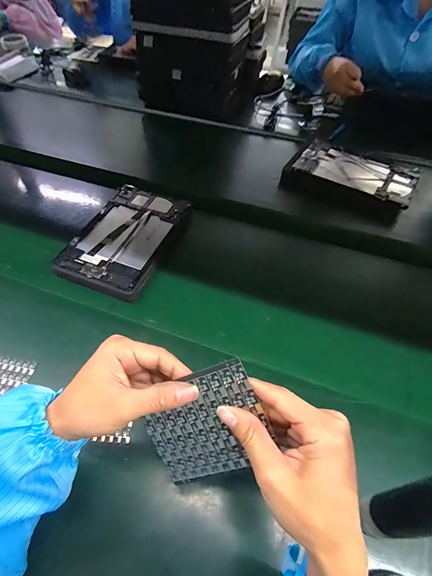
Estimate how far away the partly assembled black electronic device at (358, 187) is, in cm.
67.1
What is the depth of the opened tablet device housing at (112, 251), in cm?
55.5
